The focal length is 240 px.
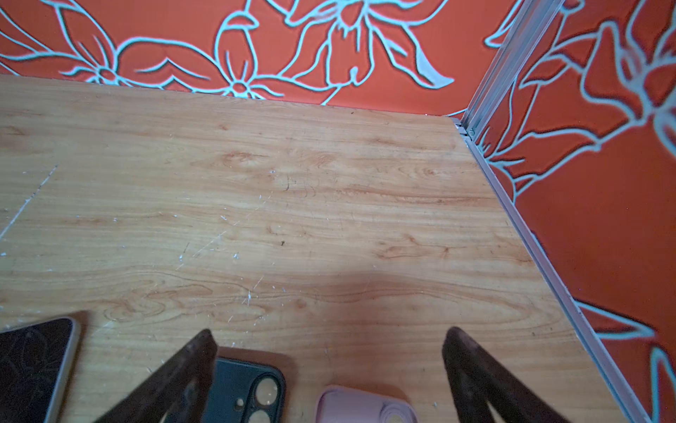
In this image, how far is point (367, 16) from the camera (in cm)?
37.9

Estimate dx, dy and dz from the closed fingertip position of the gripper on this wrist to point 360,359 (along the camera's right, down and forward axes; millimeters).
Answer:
(23, 65, 97)

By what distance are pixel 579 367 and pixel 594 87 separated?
295 millimetres

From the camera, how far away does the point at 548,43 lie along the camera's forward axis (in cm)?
34.5

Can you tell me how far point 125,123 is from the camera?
13.58 inches

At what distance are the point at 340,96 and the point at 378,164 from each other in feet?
0.615

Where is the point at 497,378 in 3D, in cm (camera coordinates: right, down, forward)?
(4.9, 4.7, 6.9)

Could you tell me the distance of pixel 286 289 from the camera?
221 mm

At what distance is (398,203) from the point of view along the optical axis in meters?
0.303

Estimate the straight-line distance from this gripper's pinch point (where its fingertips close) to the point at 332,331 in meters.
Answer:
0.118

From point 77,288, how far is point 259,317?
0.519 feet

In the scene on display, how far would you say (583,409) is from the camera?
187 millimetres

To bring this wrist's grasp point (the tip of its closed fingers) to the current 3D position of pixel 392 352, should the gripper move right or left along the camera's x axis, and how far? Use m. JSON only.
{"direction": "right", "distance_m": 0.051}

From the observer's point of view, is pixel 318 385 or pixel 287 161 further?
pixel 287 161

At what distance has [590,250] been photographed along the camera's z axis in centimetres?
28.0

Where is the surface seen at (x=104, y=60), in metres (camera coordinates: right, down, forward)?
(-0.394, -0.236, 0.410)

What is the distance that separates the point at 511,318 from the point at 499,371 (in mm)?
201

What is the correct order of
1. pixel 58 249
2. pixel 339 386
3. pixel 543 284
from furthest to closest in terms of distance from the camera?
pixel 543 284
pixel 58 249
pixel 339 386

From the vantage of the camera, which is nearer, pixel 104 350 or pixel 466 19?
pixel 104 350

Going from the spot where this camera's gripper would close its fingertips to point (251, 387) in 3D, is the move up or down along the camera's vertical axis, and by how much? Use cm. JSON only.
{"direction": "down", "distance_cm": 7.3}

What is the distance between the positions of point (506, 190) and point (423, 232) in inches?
9.51

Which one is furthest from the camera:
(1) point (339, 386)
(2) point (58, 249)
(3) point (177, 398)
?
(2) point (58, 249)

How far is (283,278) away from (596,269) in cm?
35.7

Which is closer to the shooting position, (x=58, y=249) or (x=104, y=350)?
(x=104, y=350)

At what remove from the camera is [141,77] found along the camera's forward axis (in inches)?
16.90

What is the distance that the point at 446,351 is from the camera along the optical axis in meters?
0.093

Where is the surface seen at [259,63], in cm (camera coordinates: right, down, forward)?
(-12.7, -23.6, 41.8)
